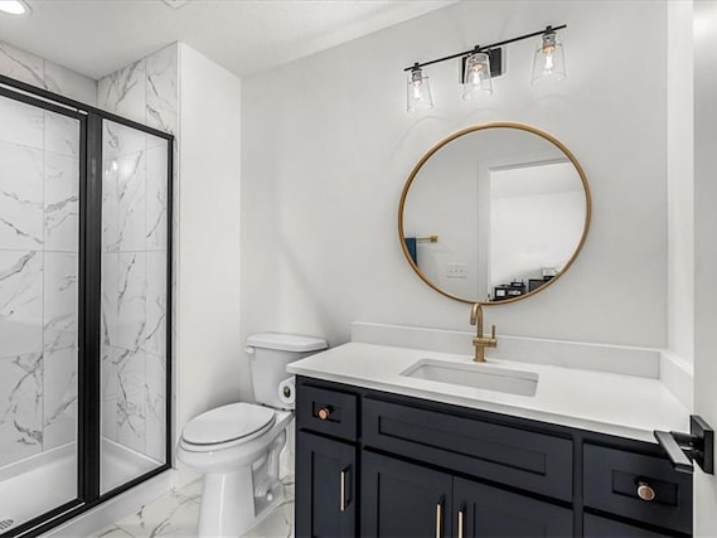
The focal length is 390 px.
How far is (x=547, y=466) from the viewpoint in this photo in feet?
3.47

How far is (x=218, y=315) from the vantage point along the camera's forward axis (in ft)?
7.38

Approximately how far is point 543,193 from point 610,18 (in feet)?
2.20

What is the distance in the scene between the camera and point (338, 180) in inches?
80.7

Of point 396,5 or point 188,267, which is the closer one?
point 396,5

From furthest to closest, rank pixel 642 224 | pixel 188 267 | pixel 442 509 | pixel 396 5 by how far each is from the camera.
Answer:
pixel 188 267 > pixel 396 5 > pixel 642 224 > pixel 442 509

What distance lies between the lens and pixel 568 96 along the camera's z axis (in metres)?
1.54

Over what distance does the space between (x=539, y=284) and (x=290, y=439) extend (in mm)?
1541

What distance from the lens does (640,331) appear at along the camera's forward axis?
1.43m

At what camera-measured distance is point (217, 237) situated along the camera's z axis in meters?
2.25

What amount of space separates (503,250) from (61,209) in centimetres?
213

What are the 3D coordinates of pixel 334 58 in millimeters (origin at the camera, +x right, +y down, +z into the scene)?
(-131, -1127, 2068)

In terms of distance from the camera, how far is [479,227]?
1691mm

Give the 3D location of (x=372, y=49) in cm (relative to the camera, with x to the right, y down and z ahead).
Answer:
(7, -111, 196)

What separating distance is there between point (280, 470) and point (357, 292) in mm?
1096

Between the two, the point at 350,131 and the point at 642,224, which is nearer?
the point at 642,224

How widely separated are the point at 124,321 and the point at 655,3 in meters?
2.67

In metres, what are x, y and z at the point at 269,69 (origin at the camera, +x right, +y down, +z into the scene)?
(-0.53, -1.18, 2.28)

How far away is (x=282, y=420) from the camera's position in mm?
1915

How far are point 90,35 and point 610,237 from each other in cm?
264

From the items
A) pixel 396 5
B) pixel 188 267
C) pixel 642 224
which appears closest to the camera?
pixel 642 224

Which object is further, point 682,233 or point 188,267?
point 188,267

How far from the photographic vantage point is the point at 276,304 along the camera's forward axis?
2241 mm
